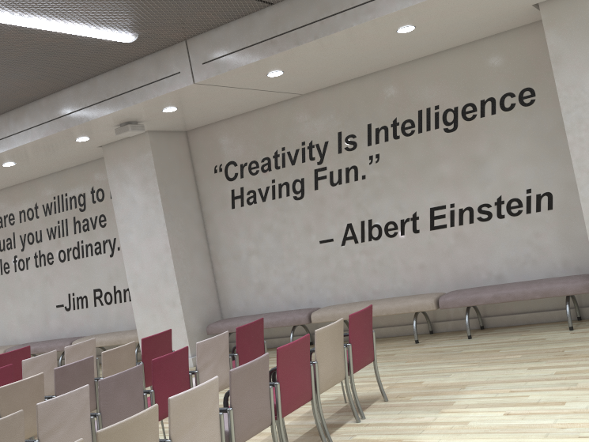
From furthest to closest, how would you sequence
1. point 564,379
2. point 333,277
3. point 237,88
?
point 333,277 > point 237,88 > point 564,379

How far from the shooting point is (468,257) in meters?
8.81

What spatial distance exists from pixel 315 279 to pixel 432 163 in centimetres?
243

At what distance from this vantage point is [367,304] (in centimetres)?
908

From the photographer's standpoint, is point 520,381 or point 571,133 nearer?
point 520,381

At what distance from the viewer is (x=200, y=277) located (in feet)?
35.4

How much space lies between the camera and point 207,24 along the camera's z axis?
7.41 m

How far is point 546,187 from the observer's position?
8.22 metres

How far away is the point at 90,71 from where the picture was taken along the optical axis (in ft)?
27.5

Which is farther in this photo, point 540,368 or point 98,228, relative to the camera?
point 98,228

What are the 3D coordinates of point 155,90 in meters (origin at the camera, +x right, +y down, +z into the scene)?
(-1.62, -1.52, 8.16)

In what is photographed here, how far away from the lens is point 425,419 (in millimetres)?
5633

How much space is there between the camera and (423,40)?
7895 mm

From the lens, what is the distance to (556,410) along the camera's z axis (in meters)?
5.19

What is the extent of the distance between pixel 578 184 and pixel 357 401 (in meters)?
3.31

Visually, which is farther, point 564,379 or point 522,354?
point 522,354

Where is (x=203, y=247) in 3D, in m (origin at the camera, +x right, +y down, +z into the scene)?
(-1.41, 0.42, 10.95)

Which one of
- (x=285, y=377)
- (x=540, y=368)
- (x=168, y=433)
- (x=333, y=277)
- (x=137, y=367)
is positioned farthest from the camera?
(x=333, y=277)

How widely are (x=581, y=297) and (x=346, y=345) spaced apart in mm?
3614

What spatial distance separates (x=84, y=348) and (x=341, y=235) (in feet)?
12.0

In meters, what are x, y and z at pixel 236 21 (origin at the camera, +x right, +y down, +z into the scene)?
(-0.62, -2.13, 7.45)

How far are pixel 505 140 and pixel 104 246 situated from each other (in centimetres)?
717

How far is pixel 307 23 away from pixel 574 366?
13.5ft
